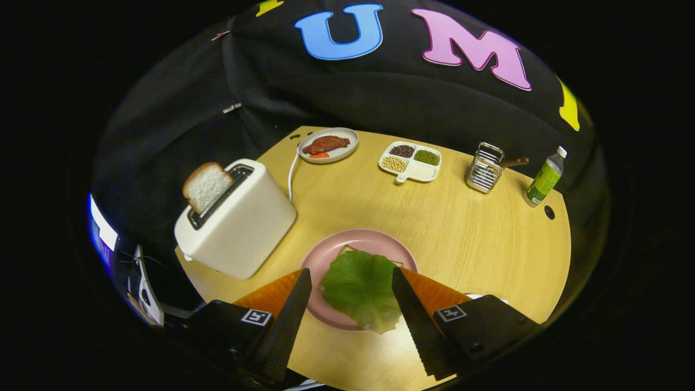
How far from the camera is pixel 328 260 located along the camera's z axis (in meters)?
0.300

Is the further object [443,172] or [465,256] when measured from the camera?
[443,172]

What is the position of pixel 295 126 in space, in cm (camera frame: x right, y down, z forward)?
(-28.4, -43.4, 78.4)

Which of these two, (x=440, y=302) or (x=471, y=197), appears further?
(x=471, y=197)

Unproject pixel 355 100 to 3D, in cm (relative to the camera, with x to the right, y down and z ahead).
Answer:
(1.0, -41.9, 53.8)

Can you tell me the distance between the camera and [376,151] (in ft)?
1.714

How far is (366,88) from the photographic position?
1.564ft

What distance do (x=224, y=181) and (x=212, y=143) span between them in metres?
0.664

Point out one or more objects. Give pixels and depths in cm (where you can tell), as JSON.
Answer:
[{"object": "round wooden table", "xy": [478, 238], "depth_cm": 28.7}, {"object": "green lettuce leaf", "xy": [361, 288], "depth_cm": 21.0}, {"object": "wire rack", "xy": [485, 167]}, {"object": "green-labelled bottle", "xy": [544, 178]}, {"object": "white toaster", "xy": [239, 222], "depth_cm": 24.1}, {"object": "pink plate", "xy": [374, 238], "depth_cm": 31.2}]

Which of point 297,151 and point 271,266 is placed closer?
point 271,266

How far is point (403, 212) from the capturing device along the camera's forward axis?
362 millimetres

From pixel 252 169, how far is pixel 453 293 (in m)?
0.322

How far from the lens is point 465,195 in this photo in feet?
1.188

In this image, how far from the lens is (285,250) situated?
33.7 cm

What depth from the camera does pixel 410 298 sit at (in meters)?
0.096

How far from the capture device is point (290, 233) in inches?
14.33

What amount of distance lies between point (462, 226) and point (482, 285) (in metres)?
0.149

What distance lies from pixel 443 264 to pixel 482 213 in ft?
0.557
